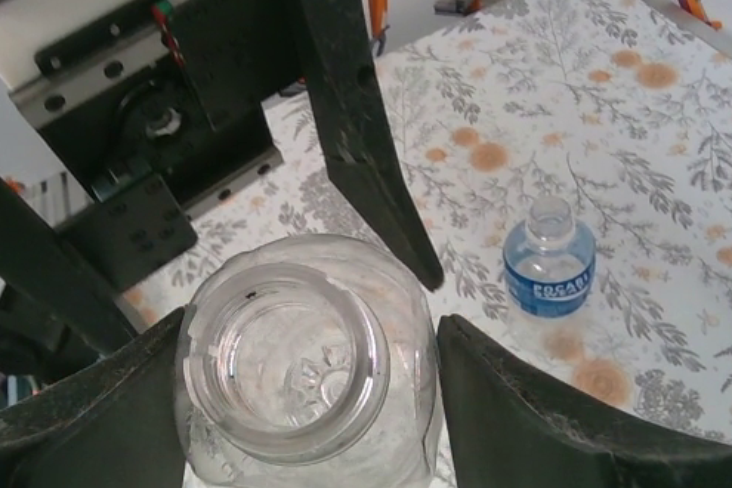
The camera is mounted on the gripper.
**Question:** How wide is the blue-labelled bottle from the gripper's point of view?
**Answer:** 5.9 cm

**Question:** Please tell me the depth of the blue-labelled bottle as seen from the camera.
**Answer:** 38.8 cm

